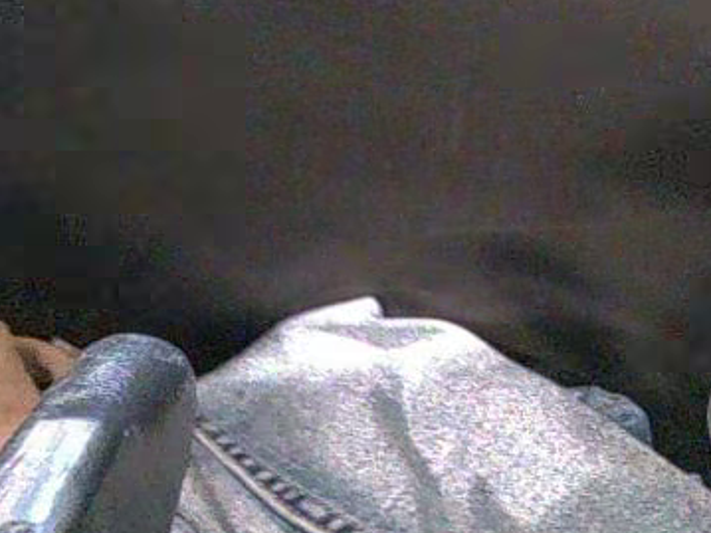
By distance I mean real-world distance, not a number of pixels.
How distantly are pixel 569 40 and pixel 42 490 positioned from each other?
169 mm

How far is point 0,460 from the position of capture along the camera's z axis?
0.227 feet

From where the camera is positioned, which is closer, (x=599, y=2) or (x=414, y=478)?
(x=599, y=2)

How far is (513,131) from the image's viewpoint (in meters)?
0.222

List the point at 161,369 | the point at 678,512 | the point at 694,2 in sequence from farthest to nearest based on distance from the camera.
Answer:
the point at 678,512, the point at 694,2, the point at 161,369

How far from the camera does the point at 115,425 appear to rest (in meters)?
0.074

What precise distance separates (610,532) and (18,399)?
172mm

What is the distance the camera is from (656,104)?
0.197 metres

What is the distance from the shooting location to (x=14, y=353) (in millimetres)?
216

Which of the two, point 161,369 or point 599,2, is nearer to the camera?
point 161,369

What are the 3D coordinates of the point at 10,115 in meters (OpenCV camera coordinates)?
(-0.087, -0.038, 0.207)

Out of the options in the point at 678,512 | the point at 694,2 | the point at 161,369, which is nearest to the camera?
the point at 161,369

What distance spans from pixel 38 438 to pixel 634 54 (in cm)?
16.7

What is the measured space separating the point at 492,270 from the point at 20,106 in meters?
0.146

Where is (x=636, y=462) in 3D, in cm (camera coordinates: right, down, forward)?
(8.6, 6.0, 23.7)

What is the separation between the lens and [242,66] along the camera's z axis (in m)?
0.212

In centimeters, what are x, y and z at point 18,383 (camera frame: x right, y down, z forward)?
(-8.8, 3.1, 20.9)

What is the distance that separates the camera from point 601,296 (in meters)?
0.245

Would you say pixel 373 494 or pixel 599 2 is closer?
pixel 599 2

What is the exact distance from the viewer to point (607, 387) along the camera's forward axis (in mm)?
260

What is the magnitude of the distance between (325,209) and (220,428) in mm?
83

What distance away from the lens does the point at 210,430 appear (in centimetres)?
26.9
